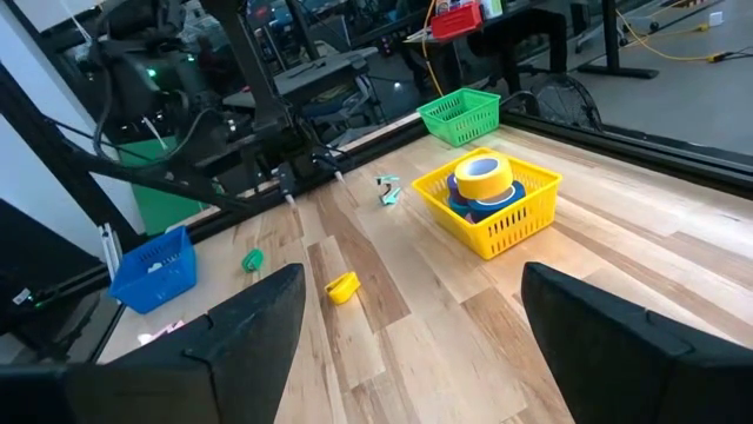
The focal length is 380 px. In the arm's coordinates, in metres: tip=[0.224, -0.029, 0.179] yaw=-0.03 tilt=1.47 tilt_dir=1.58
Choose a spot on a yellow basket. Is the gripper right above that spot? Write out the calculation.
Yellow basket: at (490, 236)
Spot straight below the gripper: below the image
Error right in the image: about 0.042 m
Error up in the image: about 0.241 m
Image right, in the arm's axes = (cos(yaw), sin(yaw)) = (cos(-0.03), sin(-0.03)) = (1.000, -0.030)
Image up, in the arm's axes = (-sin(yaw), cos(yaw)) = (0.030, 1.000)
Move = error right * image right + error up * image up = 0.042 * (1.000, -0.030) + 0.241 * (0.030, 1.000) = (0.049, 0.240) m
New position = tip + move = (0.224, -0.029) + (0.049, 0.240) = (0.273, 0.211) m
Distance to move = sqrt(0.049^2 + 0.240^2) = 0.245 m
Lined up (within 0.02 m)? 0.245 >= 0.02, so no
